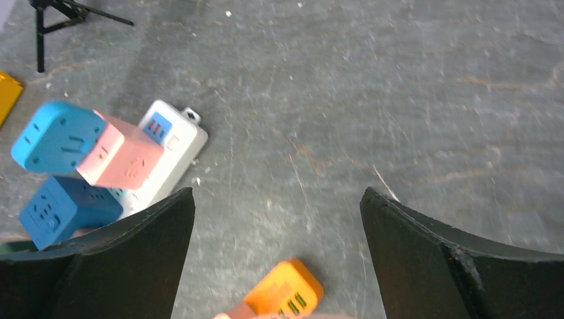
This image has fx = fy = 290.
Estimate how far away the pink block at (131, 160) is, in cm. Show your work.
Actual span ≈ 6.2 cm
Opposite edges: (94, 148), (153, 167)
Apparent span = √((153 − 94)² + (167 − 148)²) = 62 px
Depth = focal length × actual span ÷ apparent span = 290 × 6.2 ÷ 62 = 29.0 cm
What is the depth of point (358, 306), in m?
0.271
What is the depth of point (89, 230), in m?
0.302
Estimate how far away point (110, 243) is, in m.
0.078
